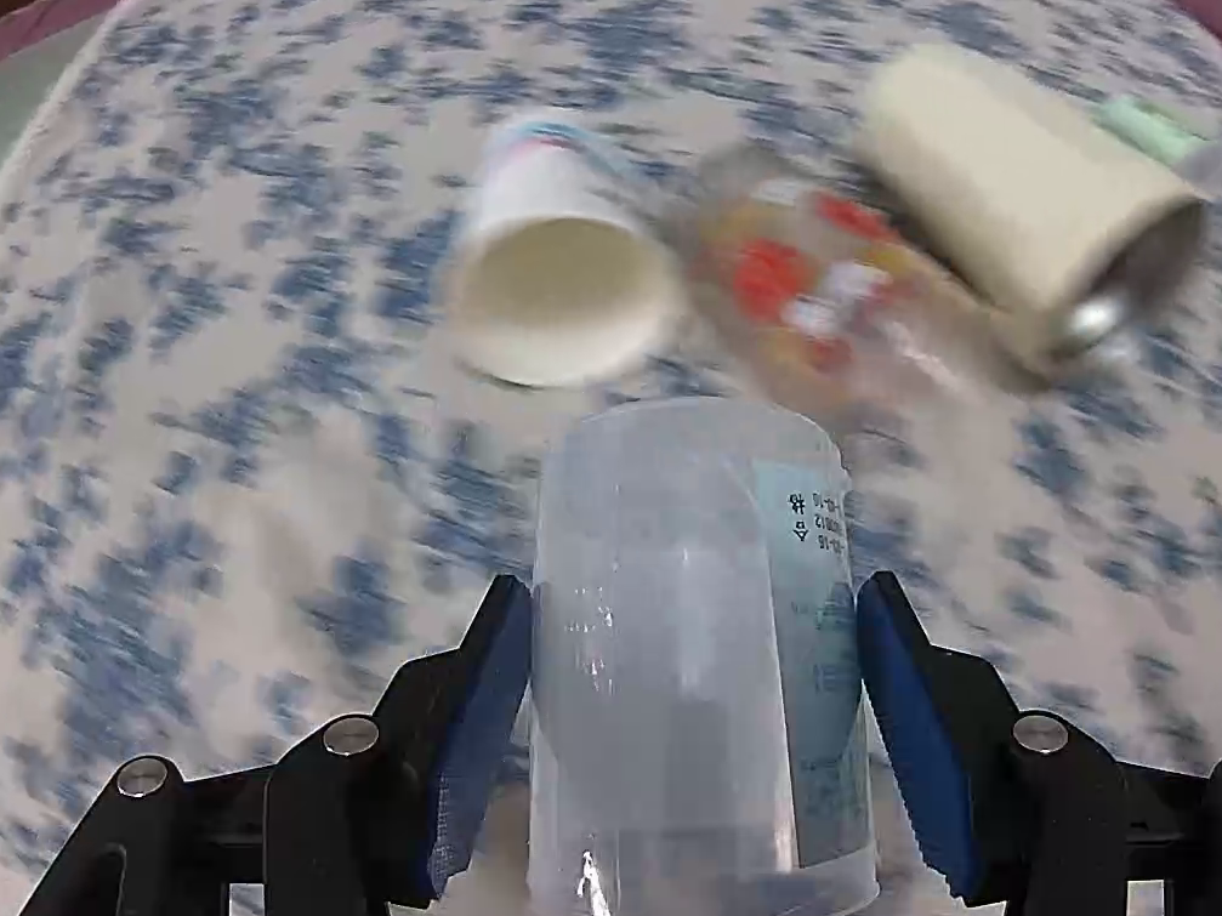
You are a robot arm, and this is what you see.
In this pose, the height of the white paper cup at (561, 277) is 6 cm.
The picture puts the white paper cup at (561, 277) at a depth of 22 cm.
